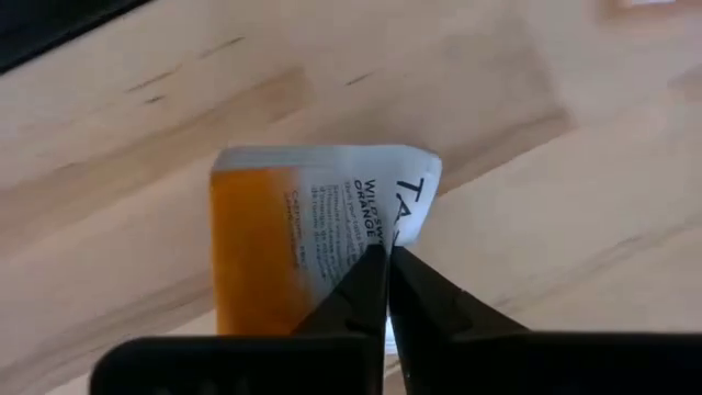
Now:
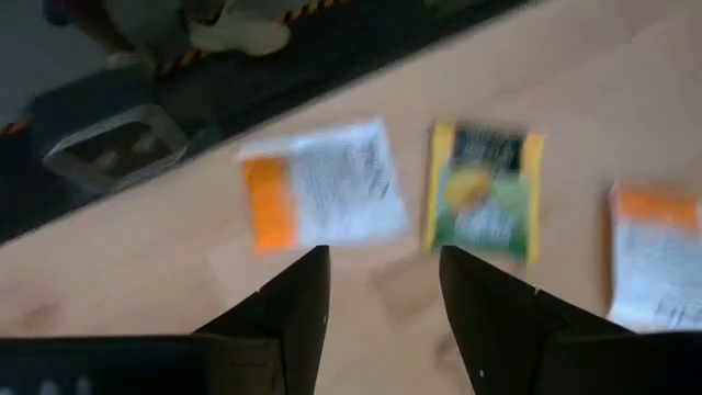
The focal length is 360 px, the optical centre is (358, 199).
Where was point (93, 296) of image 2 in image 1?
[342, 46]
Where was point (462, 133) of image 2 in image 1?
out of view
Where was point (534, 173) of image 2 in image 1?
out of view
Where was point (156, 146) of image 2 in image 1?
out of view
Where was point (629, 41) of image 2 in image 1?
out of view
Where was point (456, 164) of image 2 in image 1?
out of view
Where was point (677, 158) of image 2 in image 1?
out of view
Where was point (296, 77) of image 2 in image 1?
out of view
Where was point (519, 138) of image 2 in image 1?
out of view
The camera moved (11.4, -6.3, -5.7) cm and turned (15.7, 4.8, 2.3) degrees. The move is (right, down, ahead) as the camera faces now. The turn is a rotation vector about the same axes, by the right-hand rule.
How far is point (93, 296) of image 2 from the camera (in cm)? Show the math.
Same point in image 1: (342, 46)
Lens distortion: small
Without the rotation = (342, 46) rotated by (-15.7, -4.8, -2.3) degrees = (310, 153)
Shift in x = 310 - 93 = 217 px
Pixels from centre = 310 - 358 = -48 px
Depth = (focal length * move right - pixels from centre * move ahead) / shift = (360 * 11.4 - (-48) * (-5.7)) / 217 = (4104 - 273.6) / 217 = 3830.4 / 217 = 17.7 cm
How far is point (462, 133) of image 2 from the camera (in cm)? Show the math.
Same point in image 1: out of view, so can't triangulate
Estimated depth ≈ 21.3 cm
